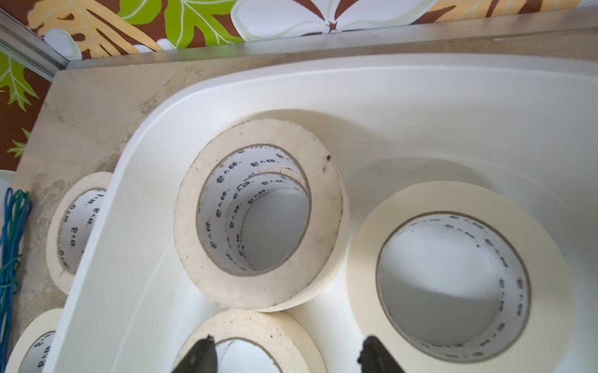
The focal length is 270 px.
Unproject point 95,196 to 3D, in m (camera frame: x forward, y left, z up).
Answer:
(0.280, 0.221, -0.010)

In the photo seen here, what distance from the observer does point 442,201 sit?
174 millimetres

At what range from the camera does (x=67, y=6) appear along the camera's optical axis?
34.7cm

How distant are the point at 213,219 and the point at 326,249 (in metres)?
0.092

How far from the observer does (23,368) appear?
0.760 feet

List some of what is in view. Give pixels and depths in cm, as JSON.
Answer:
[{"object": "tape roll", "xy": [268, 323], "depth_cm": 18.0}, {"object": "box", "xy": [132, 293], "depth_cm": 19.8}]

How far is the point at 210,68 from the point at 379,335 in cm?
31.0

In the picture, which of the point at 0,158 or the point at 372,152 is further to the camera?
the point at 0,158

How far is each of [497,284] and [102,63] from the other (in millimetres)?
557

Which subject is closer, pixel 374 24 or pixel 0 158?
pixel 374 24

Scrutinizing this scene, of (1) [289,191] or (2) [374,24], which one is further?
(2) [374,24]

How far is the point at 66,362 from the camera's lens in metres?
0.160

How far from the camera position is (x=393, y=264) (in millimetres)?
203

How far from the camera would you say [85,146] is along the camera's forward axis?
0.346 metres

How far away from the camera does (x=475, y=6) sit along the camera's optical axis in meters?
0.266

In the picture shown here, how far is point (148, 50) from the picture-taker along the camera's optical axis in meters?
0.397

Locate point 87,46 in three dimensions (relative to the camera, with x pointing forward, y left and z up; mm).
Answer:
(414, 331, 204)
